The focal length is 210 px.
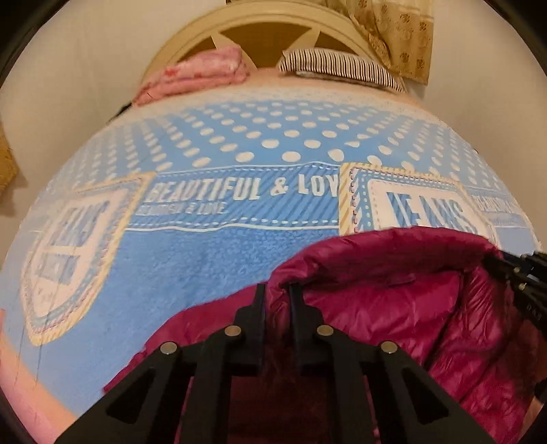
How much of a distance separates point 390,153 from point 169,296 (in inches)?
15.91

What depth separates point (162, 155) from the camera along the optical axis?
0.34 metres

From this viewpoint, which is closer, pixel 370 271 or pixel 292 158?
pixel 370 271

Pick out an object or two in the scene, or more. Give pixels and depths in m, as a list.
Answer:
- magenta puffer jacket (392, 301): 0.141 m
- blue blanket (191, 259): 0.193 m

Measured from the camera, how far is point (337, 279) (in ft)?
0.45

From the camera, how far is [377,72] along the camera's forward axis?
0.70 metres

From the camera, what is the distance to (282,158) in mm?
302

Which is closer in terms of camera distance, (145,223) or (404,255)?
(404,255)

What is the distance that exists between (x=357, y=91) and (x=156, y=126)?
74.7cm

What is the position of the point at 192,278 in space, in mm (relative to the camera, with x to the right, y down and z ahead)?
(-75, 39, 181)

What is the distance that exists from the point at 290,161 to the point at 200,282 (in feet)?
0.70

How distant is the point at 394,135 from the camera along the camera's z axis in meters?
0.38

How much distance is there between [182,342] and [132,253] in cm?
13.5

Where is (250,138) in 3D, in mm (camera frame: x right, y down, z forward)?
(-44, -175, 350)

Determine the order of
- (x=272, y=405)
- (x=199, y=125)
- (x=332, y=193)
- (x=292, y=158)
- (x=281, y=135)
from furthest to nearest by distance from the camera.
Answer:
(x=199, y=125) → (x=281, y=135) → (x=292, y=158) → (x=332, y=193) → (x=272, y=405)

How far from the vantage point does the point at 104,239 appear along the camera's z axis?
208 millimetres

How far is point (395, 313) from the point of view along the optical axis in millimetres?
135

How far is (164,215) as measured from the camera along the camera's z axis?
0.756 ft
